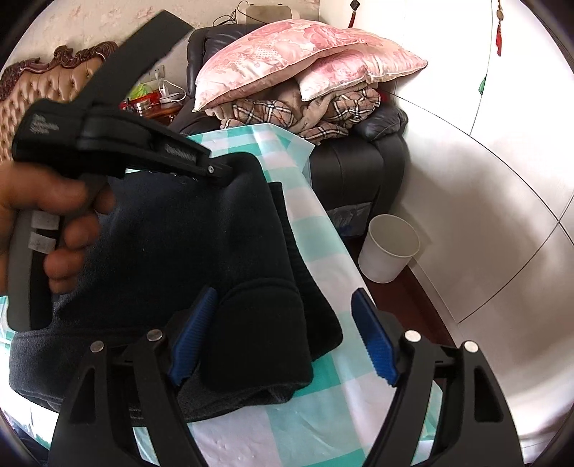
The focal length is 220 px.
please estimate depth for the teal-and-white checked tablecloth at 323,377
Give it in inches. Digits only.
5.3
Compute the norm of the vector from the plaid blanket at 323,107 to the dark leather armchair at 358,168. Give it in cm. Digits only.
24.2
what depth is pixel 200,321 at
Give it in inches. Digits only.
3.5
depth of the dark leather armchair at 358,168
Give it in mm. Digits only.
713
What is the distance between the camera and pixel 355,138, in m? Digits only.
0.736
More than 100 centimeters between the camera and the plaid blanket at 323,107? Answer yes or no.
no
